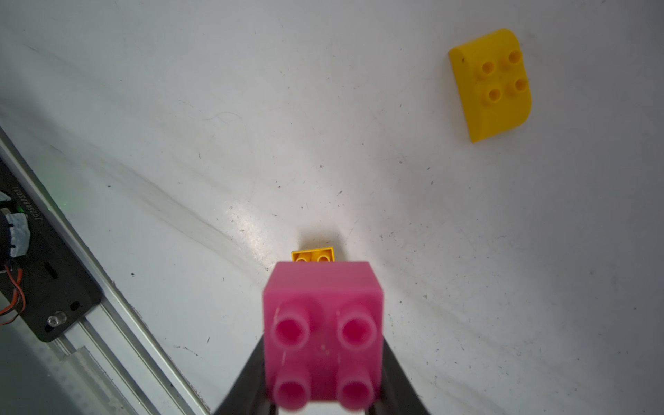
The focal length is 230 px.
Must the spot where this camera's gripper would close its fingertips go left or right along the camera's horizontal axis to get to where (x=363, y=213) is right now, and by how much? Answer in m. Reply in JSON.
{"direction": "right", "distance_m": 0.031}

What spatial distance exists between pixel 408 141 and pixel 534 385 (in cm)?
21.1

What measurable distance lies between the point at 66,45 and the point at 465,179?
0.328 m

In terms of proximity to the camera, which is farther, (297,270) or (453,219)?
(453,219)

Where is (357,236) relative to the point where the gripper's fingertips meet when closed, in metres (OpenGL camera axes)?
(0.027, 0.029, -0.090)

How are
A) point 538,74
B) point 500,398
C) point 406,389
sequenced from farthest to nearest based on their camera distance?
point 500,398
point 538,74
point 406,389

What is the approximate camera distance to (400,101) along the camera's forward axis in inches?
6.75

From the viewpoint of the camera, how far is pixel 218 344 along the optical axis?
0.674ft

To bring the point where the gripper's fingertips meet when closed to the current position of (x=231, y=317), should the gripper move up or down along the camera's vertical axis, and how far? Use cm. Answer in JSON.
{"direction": "down", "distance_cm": 3.8}

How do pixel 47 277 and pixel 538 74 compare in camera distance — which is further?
pixel 47 277

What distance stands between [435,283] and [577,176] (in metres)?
0.124

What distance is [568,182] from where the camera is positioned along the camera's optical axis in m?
0.170

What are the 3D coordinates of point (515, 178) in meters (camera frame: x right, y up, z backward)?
(0.144, 0.020, -0.172)

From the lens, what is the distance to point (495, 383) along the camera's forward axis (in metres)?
0.191

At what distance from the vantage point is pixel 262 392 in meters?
0.065

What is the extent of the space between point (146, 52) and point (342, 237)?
0.669ft

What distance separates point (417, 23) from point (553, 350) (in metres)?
0.257

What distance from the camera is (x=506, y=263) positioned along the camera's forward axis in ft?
0.588

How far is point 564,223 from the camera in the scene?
0.568 feet

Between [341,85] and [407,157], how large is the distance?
0.233ft

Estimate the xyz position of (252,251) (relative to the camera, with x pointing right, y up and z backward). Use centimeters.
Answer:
(-5.8, -3.4, -19.3)

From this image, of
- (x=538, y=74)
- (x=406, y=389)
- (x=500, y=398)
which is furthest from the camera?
(x=500, y=398)

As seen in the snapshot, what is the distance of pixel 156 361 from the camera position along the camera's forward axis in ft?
0.697

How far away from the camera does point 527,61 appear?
6.41 inches

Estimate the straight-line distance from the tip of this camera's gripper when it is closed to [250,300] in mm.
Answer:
122

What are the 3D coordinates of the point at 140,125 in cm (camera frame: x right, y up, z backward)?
(-14.7, 6.2, -18.8)

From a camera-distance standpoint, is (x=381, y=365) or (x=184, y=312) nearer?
(x=381, y=365)
